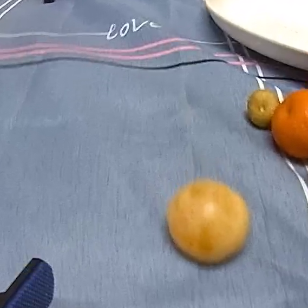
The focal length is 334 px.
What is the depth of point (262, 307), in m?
0.139
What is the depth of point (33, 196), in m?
0.181
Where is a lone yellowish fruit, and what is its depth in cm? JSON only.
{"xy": [208, 220], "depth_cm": 14.4}
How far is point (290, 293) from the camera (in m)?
0.145
